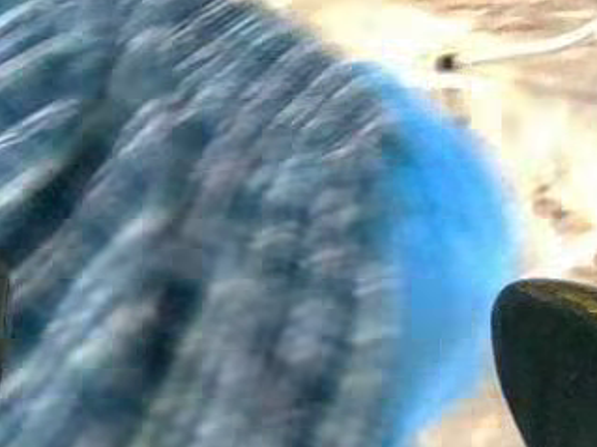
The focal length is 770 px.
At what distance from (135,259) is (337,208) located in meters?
0.067

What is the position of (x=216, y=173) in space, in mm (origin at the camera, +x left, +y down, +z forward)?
(24, -14, 215)

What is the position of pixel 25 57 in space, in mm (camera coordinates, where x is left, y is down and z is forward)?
(73, -45, 198)

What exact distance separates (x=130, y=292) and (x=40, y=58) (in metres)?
0.068

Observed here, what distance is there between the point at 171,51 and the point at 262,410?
0.348ft

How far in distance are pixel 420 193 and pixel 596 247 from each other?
2.820ft

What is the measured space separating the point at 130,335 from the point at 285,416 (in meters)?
0.050

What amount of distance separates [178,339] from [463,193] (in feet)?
0.366

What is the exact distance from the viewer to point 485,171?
26.6cm

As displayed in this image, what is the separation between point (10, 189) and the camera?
182 mm

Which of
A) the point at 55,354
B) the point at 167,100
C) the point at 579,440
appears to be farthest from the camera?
the point at 167,100

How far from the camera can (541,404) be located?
0.096 m

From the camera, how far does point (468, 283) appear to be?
0.247 m

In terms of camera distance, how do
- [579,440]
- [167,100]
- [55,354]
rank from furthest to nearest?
[167,100] → [55,354] → [579,440]

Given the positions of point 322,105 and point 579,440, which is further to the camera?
point 322,105

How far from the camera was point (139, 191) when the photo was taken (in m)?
0.196

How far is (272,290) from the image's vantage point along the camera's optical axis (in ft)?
0.698

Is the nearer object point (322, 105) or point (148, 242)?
point (148, 242)

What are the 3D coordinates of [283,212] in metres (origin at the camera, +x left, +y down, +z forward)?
(0.005, -0.003, 0.222)

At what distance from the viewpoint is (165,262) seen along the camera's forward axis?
0.643 feet

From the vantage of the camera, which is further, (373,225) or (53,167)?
(373,225)

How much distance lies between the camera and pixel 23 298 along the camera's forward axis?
176mm

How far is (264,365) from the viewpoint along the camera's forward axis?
0.678ft
